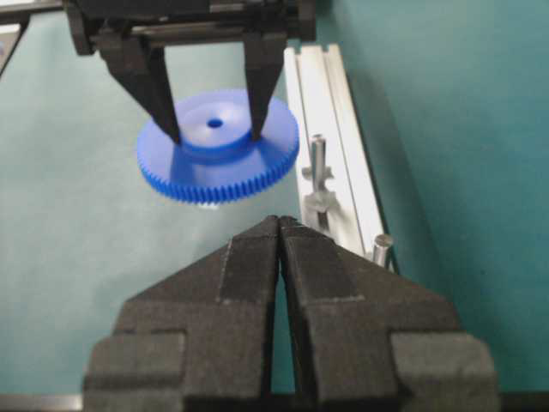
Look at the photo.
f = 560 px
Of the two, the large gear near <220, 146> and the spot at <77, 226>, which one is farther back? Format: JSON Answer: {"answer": "spot at <77, 226>"}
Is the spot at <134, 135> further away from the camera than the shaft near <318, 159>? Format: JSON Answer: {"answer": true}
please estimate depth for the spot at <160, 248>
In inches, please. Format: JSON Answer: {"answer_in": 18.1}
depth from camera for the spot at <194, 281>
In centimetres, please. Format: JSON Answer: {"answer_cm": 10.4}
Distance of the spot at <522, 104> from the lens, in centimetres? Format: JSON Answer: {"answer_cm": 55.6}
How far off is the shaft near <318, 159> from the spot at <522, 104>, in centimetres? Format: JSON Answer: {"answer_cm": 25.8}
